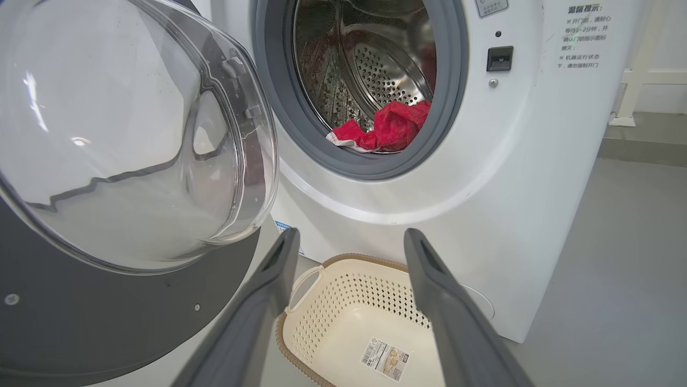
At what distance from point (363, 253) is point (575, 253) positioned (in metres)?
0.468

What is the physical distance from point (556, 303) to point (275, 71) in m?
0.669

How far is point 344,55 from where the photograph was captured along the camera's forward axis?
669 mm

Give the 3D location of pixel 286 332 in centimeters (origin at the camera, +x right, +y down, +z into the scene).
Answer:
(-9.4, 23.2, 43.6)

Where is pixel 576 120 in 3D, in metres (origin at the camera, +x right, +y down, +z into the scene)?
(0.211, -0.065, 0.230)

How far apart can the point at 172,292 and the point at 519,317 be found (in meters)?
0.477

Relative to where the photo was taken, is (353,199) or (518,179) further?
(353,199)

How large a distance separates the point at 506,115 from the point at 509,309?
0.303 meters

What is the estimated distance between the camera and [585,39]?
0.651 feet

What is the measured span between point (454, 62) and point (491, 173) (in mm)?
131

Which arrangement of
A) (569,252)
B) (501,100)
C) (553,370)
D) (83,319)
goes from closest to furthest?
1. (83,319)
2. (501,100)
3. (553,370)
4. (569,252)

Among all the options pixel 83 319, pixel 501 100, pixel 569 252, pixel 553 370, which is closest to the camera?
pixel 83 319

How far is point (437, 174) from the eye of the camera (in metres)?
0.363

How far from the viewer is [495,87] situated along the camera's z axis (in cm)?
26.8

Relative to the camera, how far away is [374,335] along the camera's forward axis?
1.667 feet

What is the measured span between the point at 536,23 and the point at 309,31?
47.3 cm

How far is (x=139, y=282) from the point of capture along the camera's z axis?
0.783 ft

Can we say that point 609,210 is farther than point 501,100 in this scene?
Yes

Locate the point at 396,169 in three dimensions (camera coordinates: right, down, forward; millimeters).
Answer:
(81, -35, 396)

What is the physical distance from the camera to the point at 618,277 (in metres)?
0.498

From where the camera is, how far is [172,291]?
10.66 inches

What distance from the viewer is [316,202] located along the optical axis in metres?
0.535

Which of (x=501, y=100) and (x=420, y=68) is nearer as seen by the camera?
(x=501, y=100)
